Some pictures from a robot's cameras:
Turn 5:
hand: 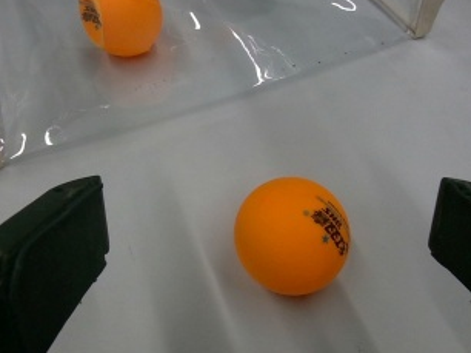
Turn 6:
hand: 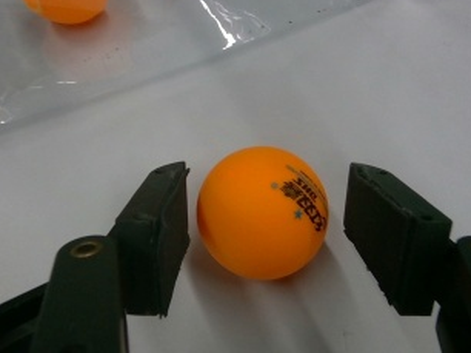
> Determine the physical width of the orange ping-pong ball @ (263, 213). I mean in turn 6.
35 millimeters
